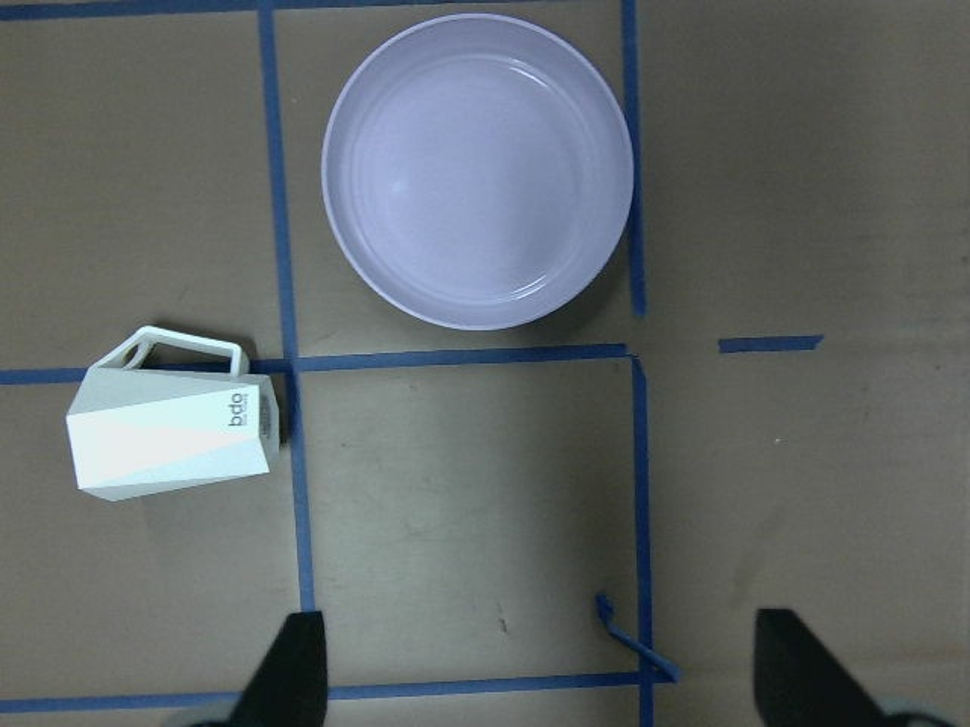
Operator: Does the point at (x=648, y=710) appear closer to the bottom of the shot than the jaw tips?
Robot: Yes.
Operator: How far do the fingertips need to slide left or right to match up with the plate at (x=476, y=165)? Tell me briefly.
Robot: I'd say 0.8 in to the left.
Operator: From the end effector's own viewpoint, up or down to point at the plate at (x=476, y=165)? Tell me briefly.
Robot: Up.
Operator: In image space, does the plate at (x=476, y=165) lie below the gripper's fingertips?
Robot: No.
